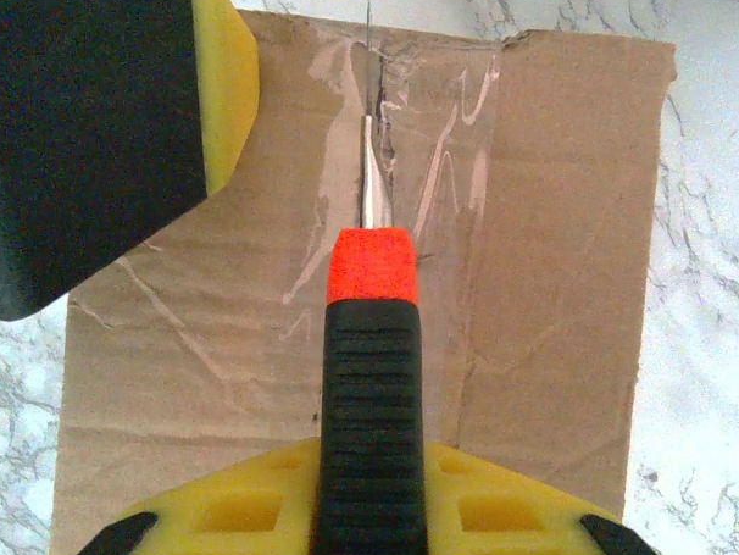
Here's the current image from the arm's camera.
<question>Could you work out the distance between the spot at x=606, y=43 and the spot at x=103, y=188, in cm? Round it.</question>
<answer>11 cm.</answer>
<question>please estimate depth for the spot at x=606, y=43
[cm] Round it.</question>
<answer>11 cm.</answer>
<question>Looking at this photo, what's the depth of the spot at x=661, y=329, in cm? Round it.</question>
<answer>29 cm.</answer>
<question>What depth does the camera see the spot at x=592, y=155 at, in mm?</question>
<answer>113 mm.</answer>
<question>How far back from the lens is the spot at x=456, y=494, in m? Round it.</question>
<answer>0.07 m.</answer>
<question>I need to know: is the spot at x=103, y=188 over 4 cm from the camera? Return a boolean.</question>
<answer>True</answer>
